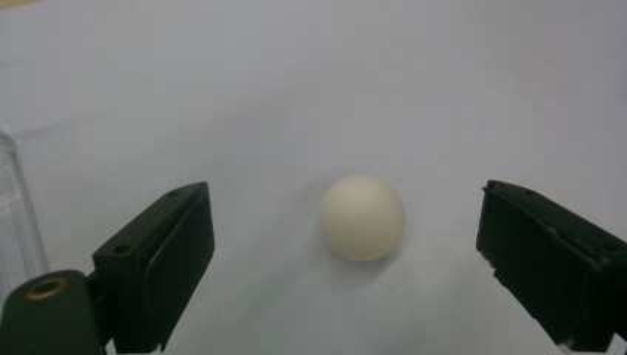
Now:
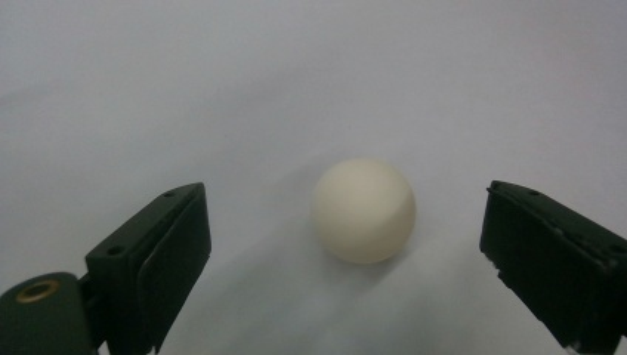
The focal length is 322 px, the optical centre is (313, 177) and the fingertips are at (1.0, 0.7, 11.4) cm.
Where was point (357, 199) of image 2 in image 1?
[357, 207]
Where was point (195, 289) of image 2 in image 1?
[201, 288]
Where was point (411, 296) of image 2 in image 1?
[405, 291]
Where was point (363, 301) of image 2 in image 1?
[362, 295]
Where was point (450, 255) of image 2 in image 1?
[439, 256]
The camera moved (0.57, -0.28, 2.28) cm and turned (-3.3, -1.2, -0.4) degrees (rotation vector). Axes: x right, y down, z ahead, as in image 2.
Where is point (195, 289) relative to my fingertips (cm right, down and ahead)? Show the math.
In image 1: (201, 288)
Lens distortion: small
Corrected for the turn = (201, 288) rotated by (3.3, 1.2, 0.4) degrees = (210, 266)
Disparity in y = 266 - 289 = -23 px
Pixels from centre = 266 - 177 = 89 px
Depth = (focal length × move down - pixels from centre × move ahead) / disparity = (322 × (-0.28) - 89 × 2.28) / (-23) = (-90.16 - 202.92) / (-23) = -293.08 / (-23) = 12.7 cm
Right of the camera = (x - centre x) × depth / focal length = (195 - 313) × 12.7 / 322 = -4.7 cm
Down from the camera = (y - centre y) × depth / focal length = (289 - 177) × 12.7 / 322 = 4.4 cm
Offset = (right, down, depth) - fingertips = (-4.7, 4.4, 12.7) - (1.0, 0.7, 11.4) = (-5.7, 3.7, 1.3) cm
Would closing now pinch that exact spot? no
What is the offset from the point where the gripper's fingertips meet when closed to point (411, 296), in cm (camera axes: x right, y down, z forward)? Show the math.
In image 1: (405, 291)
Lens distortion: small
Corrected for the turn = (405, 291) rotated by (3.3, 1.2, 0.4) degrees = (410, 272)
Disparity in y = 272 - 296 = -24 px
Pixels from centre = 272 - 177 = 95 px
Depth = (focal length × move down - pixels from centre × move ahead) / disparity = (322 × (-0.28) - 95 × 2.28) / (-24) = (-90.16 - 216.6) / (-24) = -306.76 / (-24) = 12.8 cm
Right of the camera = (x - centre x) × depth / focal length = (411 - 313) × 12.8 / 322 = 3.9 cm
Down from the camera = (y - centre y) × depth / focal length = (296 - 177) × 12.8 / 322 = 4.7 cm
Offset = (right, down, depth) - fingertips = (3.9, 4.7, 12.8) - (1.0, 0.7, 11.4) = (2.9, 4.0, 1.4) cm
Would closing now pinch that exact spot? no
